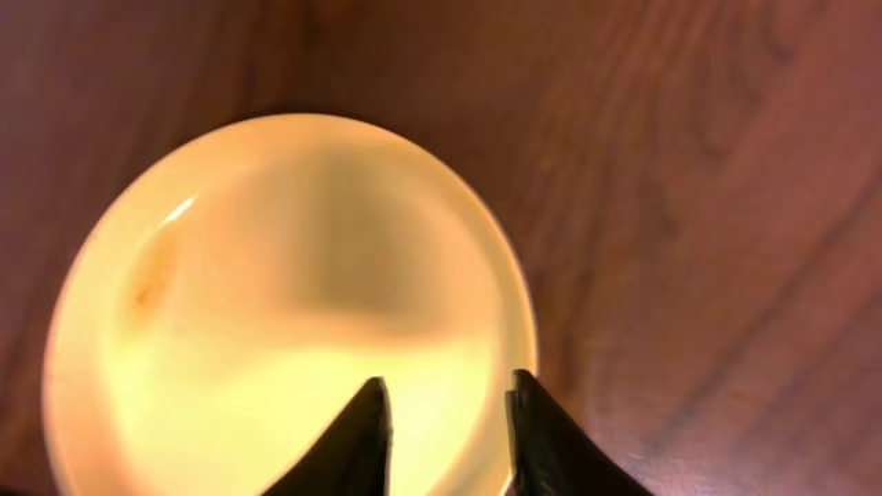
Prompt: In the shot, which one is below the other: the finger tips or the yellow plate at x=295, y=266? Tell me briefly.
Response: The finger tips appear below the yellow plate at x=295, y=266 in the shot.

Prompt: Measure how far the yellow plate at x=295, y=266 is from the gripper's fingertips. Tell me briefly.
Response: From the end effector fingertips to the yellow plate at x=295, y=266 it is 5 in.

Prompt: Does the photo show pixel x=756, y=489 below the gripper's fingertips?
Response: Yes.

